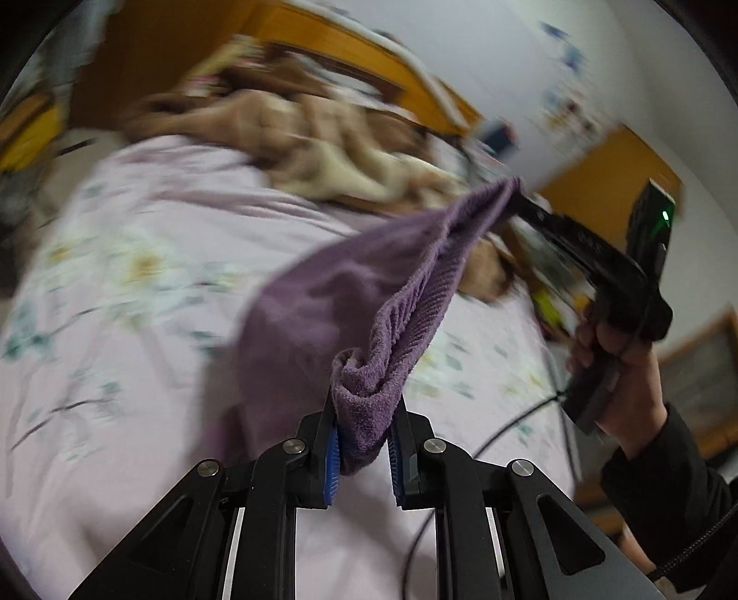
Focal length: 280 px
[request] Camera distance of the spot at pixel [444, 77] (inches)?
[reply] 50.4 inches, roughly.
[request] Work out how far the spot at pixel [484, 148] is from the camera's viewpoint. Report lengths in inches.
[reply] The depth is 64.7 inches.
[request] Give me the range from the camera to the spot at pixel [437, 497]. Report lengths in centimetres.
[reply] It's roughly 6.2 centimetres from the lens.
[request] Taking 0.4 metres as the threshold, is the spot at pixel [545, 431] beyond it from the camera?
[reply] yes
